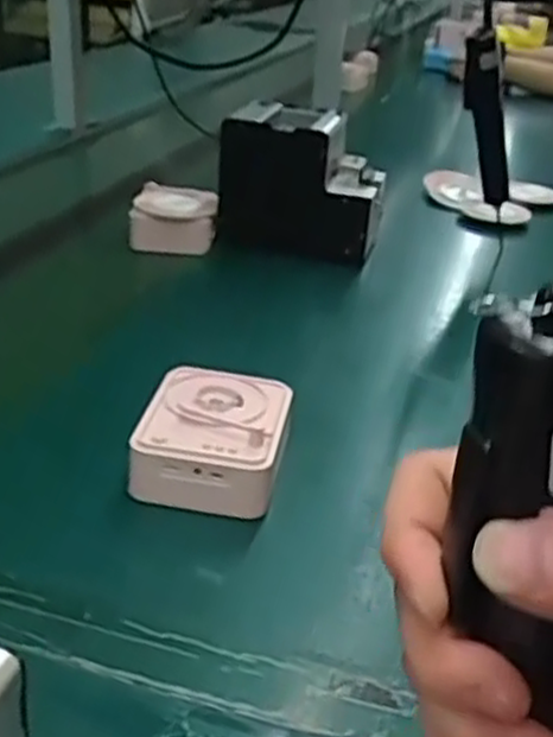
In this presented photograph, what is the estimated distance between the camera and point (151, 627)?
1.604ft

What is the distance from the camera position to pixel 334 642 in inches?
19.40

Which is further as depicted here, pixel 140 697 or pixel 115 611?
pixel 115 611

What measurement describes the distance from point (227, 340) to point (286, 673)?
59.9cm

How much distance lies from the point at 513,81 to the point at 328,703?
2055mm

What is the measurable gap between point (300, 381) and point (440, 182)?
477 millimetres

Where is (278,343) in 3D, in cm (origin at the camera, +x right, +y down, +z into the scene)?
(0.3, -2.7, 101.4)

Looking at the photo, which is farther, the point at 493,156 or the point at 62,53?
the point at 62,53

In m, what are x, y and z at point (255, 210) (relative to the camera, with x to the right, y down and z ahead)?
(-0.023, -0.180, 1.036)

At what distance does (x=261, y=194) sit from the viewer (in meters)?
1.024

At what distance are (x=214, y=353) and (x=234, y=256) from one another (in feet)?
0.392

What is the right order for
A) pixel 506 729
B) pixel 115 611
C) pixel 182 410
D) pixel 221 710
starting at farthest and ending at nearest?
pixel 182 410 > pixel 115 611 > pixel 221 710 > pixel 506 729

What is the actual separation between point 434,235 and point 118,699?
90.0cm

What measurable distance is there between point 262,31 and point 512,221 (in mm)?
1839

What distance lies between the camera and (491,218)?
122.5cm

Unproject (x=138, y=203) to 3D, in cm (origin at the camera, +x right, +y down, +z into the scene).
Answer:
(-16.0, -19.0, 105.6)

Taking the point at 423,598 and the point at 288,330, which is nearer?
the point at 423,598

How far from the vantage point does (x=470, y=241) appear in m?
1.188

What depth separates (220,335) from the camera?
103.2cm

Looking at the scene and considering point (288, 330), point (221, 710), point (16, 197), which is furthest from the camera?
point (16, 197)

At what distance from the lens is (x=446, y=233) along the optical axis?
1.223m

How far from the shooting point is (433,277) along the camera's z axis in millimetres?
1179

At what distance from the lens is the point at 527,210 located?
1.244 meters
